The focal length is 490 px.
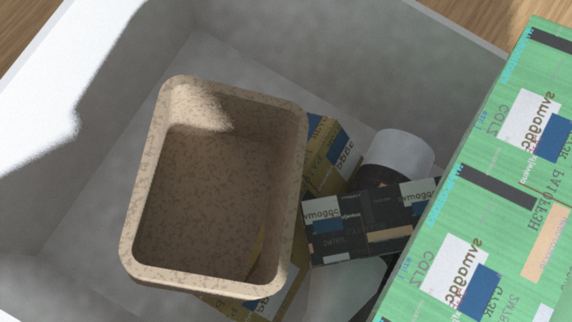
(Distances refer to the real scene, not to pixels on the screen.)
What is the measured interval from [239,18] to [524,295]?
1.210 feet

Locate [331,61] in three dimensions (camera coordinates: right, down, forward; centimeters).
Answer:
(4.2, -9.3, 46.0)

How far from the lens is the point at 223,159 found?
0.415 m

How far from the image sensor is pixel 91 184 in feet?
1.628

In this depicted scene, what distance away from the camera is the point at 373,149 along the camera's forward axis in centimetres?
45.4

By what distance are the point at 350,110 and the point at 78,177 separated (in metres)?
0.284

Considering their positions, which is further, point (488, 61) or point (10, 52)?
point (10, 52)

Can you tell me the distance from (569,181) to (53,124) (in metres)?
0.335

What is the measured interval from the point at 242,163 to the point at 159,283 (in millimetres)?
128

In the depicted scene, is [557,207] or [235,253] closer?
[557,207]

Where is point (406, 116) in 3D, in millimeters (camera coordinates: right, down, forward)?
(118, -43, 478)

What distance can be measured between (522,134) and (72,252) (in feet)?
1.380

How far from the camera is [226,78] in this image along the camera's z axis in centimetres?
53.8

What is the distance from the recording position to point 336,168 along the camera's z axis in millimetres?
445

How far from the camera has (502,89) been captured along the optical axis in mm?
223

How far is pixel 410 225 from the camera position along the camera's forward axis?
0.372 m

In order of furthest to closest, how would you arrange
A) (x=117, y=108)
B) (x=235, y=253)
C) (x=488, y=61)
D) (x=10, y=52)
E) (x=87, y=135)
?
(x=10, y=52)
(x=117, y=108)
(x=87, y=135)
(x=235, y=253)
(x=488, y=61)

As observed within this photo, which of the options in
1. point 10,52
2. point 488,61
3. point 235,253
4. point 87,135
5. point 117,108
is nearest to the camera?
point 488,61

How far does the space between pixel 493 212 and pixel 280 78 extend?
0.368 meters

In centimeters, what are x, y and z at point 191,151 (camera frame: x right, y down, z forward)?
(-7.9, -0.8, 41.0)

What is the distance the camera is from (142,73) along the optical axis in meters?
0.476

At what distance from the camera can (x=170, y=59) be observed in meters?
0.526

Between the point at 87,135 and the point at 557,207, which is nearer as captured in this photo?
the point at 557,207
